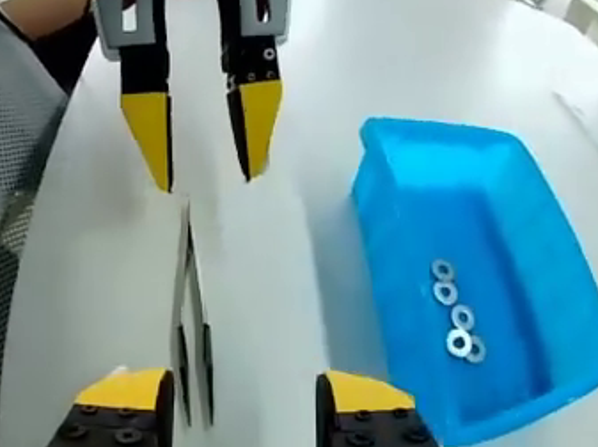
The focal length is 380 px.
Depth reading at the point at column 336, row 110? Reply in plain English. Approximately 28.7 centimetres.
Depth reading at the point at column 208, row 327? Reply in plain English. Approximately 16.9 centimetres.
Depth reading at the point at column 451, row 410? Reply in plain English. Approximately 11.7 centimetres.
Depth reading at the point at column 55, row 156? Reply in plain English. Approximately 21.7 centimetres.
Depth reading at the point at column 251, row 32? Reply in plain English. Approximately 15.1 centimetres.
